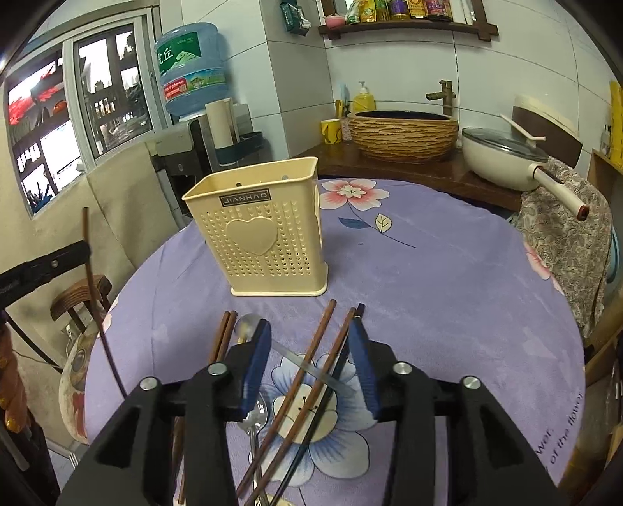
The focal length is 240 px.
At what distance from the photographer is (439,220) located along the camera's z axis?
38.3cm

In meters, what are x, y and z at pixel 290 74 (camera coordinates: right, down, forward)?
(-0.081, -0.723, 0.705)

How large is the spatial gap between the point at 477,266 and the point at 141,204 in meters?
1.155

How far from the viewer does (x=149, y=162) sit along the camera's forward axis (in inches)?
31.68

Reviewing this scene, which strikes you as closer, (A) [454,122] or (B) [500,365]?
(B) [500,365]

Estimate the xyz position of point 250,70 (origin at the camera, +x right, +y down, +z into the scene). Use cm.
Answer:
(-23.1, -72.8, 66.4)

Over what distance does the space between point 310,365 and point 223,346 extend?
10.5 centimetres

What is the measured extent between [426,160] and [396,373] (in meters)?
0.726

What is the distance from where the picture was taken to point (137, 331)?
0.944 feet

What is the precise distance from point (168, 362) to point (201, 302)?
0.104 metres

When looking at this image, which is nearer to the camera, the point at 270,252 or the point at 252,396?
the point at 252,396

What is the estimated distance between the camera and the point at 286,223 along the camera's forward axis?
235mm

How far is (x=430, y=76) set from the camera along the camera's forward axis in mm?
668

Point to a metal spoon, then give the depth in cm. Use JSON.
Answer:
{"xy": [255, 416], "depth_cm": 19.0}

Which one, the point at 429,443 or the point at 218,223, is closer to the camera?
the point at 429,443

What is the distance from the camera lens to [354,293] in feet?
0.967

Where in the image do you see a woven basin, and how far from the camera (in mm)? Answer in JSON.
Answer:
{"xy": [403, 134], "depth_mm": 559}

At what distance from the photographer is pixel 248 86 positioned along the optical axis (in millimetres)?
722

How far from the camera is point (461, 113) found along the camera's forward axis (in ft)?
2.297
